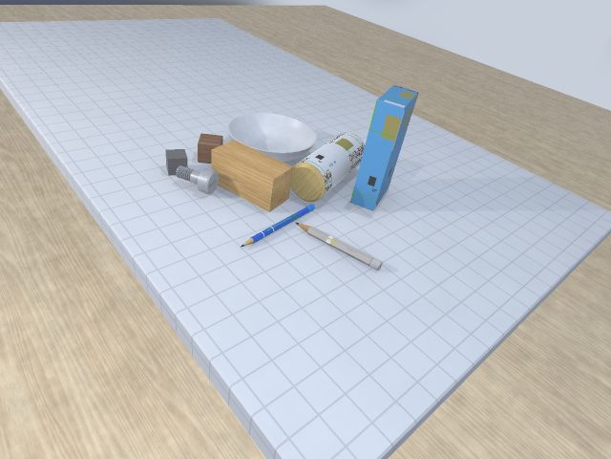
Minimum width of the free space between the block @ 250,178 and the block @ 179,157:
3.4 cm
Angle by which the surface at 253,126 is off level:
46 degrees
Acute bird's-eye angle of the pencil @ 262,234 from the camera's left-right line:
49 degrees
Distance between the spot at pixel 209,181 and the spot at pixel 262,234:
10.1 cm
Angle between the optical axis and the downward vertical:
53 degrees
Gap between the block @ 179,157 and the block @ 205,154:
1.8 cm
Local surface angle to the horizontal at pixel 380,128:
90 degrees
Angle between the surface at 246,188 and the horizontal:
90 degrees
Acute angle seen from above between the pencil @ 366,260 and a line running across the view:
33 degrees
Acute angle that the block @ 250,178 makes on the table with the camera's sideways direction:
33 degrees
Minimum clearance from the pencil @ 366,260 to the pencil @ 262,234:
0.5 cm
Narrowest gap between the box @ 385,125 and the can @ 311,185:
1.7 cm
